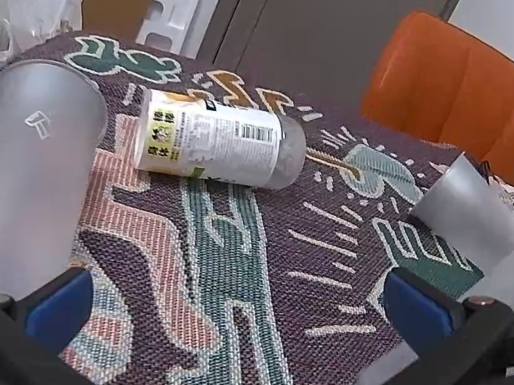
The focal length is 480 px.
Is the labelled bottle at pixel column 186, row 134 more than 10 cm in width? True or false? false
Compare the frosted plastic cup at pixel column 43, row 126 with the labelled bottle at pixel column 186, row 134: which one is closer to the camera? the frosted plastic cup
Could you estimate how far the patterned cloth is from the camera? 30.5 cm
